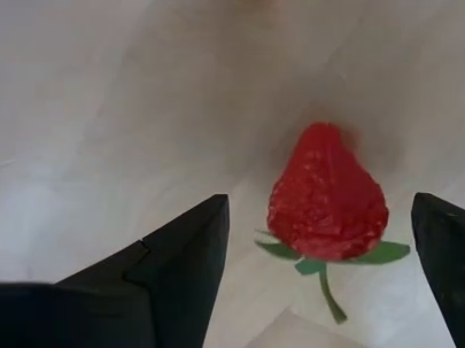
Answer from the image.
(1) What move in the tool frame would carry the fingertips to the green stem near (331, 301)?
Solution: 12 millimetres to the right; 54 millimetres down; 22 millimetres forward
